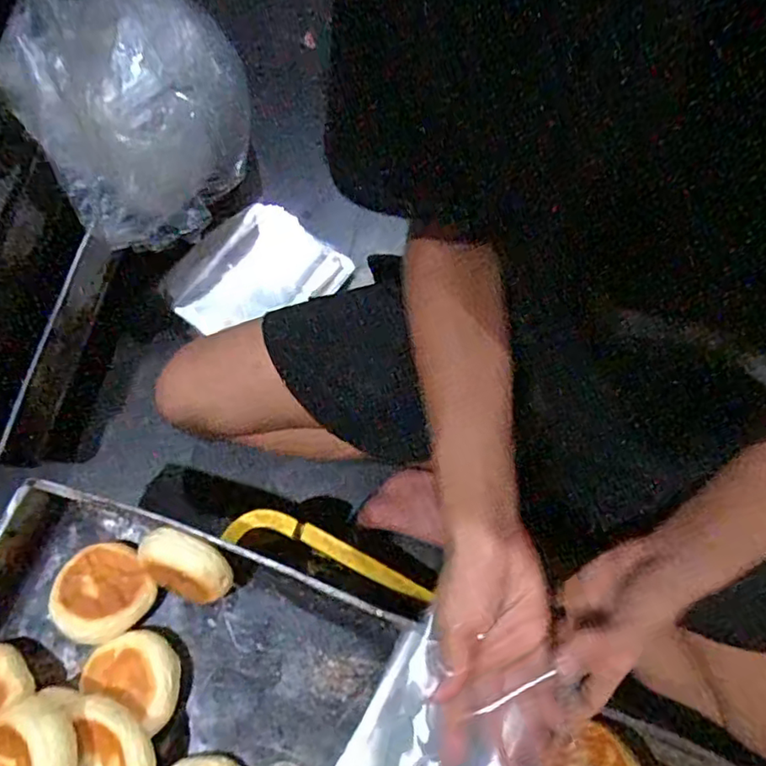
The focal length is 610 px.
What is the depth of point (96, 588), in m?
0.572
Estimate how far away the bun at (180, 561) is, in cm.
59.2
